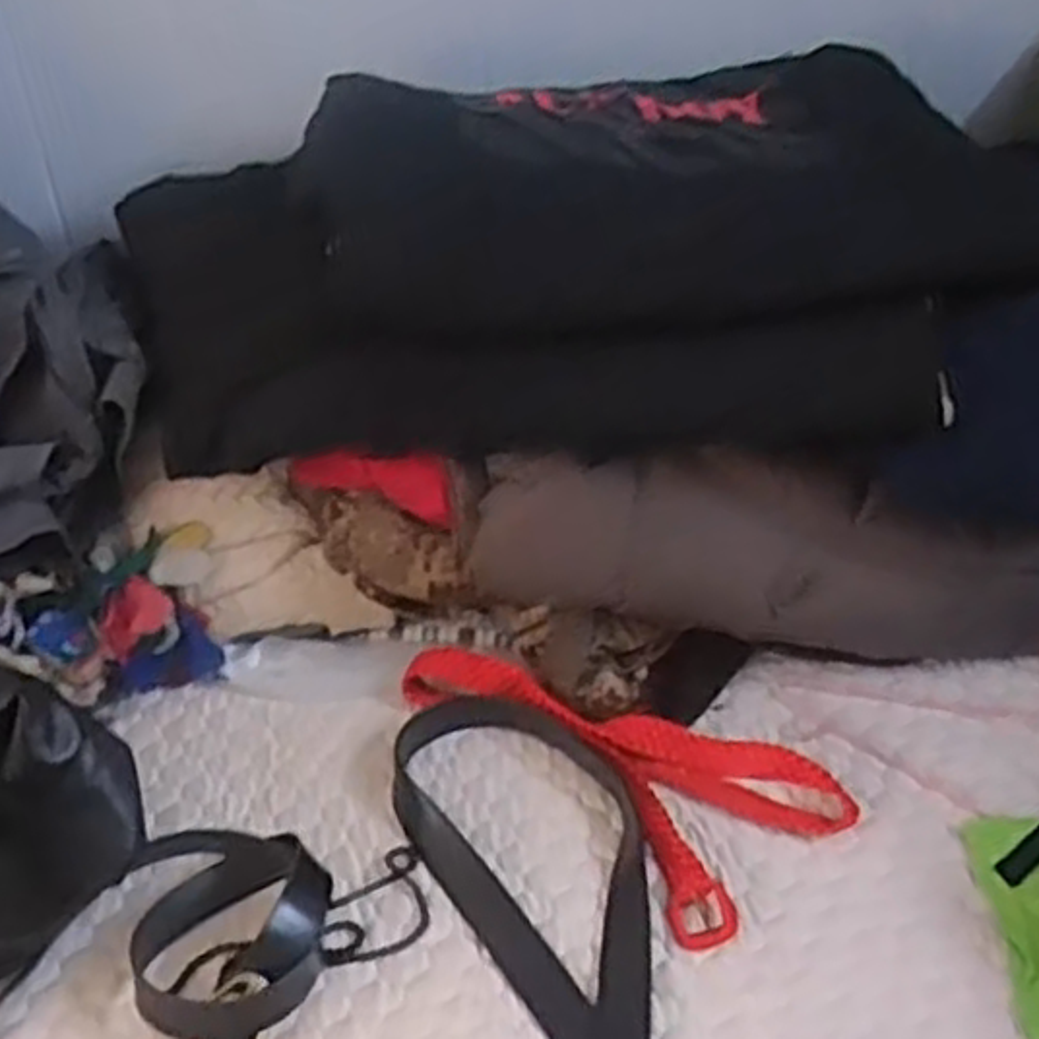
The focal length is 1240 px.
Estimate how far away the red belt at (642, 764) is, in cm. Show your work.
Opposite edges: (415, 654), (735, 937)
Physical size ≈ 30.1 cm
Size in the image = √((735 − 415)² + (937 − 654)²) = 427 px
Depth = focal length × physical size / size in the image = 1240 × 30.1 / 427 = 87.4 cm
